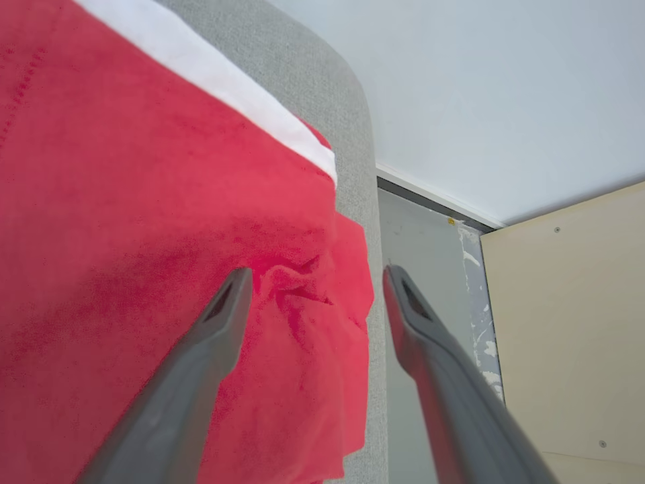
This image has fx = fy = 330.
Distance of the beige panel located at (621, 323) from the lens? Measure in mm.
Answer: The camera is 552 millimetres from the beige panel located at (621, 323).
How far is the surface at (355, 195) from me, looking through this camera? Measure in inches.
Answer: Looks like 10.6 inches.
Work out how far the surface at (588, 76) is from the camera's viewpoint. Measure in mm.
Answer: Close to 506 millimetres.
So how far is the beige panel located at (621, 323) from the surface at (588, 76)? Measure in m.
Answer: I'd say 0.420 metres.
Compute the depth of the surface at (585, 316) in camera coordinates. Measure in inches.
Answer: 23.8 inches or so.
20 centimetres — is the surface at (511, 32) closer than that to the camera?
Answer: no
